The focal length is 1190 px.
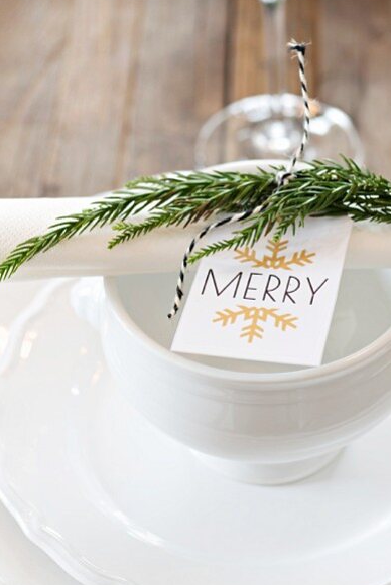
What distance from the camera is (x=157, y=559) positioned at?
52 centimetres

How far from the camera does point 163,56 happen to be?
92 cm

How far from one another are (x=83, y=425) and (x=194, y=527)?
0.08 metres

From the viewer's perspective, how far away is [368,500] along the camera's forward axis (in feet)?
1.77

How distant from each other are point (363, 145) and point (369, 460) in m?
0.33

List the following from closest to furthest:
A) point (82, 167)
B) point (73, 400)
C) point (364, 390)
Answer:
point (364, 390) < point (73, 400) < point (82, 167)

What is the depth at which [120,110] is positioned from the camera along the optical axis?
2.86 feet

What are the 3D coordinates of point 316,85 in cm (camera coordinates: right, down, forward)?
(9, -16, 89)

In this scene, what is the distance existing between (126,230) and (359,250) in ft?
0.32

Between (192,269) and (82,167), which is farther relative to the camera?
(82,167)

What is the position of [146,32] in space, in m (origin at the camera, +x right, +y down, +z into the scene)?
(-0.04, -0.21, 0.94)

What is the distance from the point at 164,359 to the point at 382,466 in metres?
0.13

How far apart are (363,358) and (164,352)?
0.08m

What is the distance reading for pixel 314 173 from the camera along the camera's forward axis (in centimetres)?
52

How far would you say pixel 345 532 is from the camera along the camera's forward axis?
0.53 metres

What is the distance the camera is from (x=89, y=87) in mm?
896

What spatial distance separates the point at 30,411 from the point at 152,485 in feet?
0.24

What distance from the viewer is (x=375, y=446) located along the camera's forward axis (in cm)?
57

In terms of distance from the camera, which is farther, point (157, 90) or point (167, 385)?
point (157, 90)

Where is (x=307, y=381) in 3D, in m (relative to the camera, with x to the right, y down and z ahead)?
(0.04, 0.03, 0.47)

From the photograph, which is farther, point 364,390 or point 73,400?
point 73,400

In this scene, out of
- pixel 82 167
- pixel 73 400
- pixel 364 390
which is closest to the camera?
pixel 364 390

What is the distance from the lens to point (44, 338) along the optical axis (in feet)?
2.03
